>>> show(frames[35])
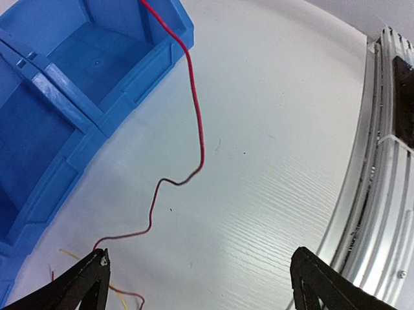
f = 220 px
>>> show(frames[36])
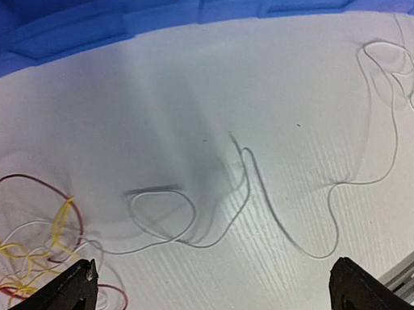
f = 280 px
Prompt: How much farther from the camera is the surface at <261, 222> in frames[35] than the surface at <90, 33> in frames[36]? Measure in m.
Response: 0.066 m.

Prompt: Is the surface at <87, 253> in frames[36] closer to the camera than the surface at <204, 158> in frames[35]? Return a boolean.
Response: True

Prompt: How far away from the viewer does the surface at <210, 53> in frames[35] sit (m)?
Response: Approx. 0.277 m.

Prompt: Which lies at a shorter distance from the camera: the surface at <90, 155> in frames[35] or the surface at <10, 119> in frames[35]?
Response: The surface at <90, 155> in frames[35].

